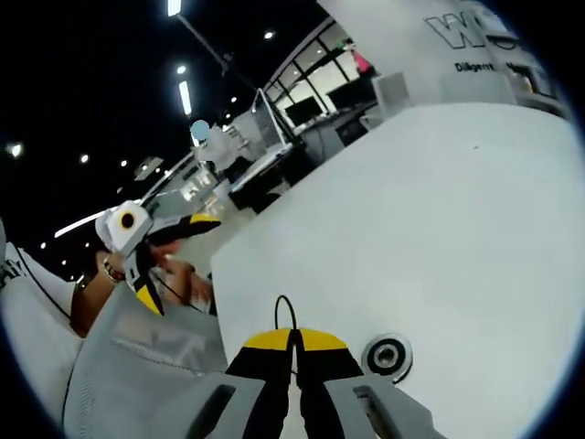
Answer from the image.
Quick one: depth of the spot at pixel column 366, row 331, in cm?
15.8 cm
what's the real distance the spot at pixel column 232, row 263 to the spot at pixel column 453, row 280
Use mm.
419 mm
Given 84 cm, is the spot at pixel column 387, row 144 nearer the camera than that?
yes
